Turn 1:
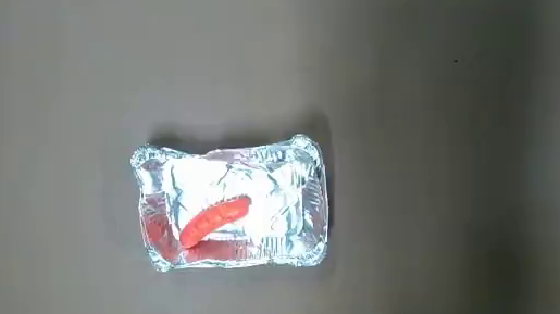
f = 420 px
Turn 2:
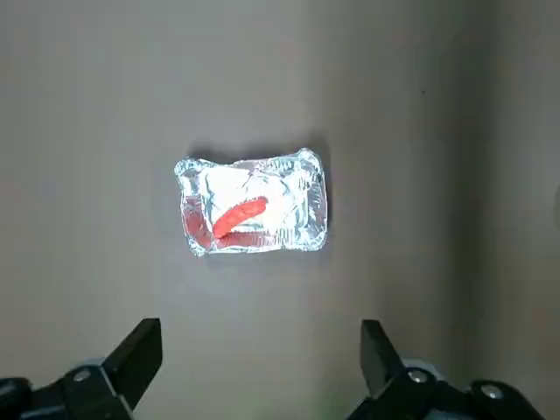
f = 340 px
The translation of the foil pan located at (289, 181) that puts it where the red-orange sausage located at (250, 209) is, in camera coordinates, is 6 centimetres to the left, 4 centimetres down and 1 centimetre forward.
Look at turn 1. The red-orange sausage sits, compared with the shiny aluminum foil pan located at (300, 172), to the left in the photo.
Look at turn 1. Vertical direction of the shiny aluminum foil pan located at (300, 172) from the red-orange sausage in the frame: up
